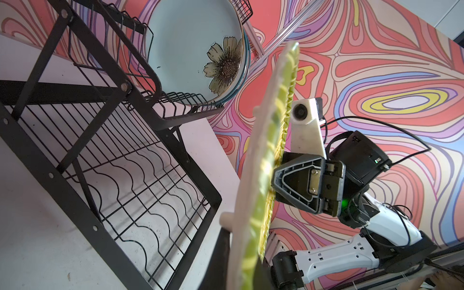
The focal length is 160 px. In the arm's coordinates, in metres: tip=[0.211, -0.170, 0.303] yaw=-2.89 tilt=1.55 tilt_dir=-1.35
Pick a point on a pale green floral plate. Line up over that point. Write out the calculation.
Pale green floral plate: pixel (196, 50)
Spot straight below the gripper: below the picture
Gap right in the picture ≈ -0.109 m
Gap up in the picture ≈ 0.304 m
Picture right, in the arm's axes = (cos(yaw), sin(yaw)) = (cos(-2.89), sin(-2.89)) = (-0.969, -0.249)
Picture up, in the arm's axes = (-sin(yaw), cos(yaw)) = (0.249, -0.969)
Move = gap right * picture right + gap up * picture up = -0.109 * (-0.969, -0.249) + 0.304 * (0.249, -0.969) = (0.181, -0.267) m
New position = tip + move = (0.211, -0.170) + (0.181, -0.267) = (0.392, -0.437) m
Length of the move = sqrt(0.181^2 + (-0.267)^2) = 0.323 m
Already lined up (within 0.02 m)? 0.323 >= 0.02, so no
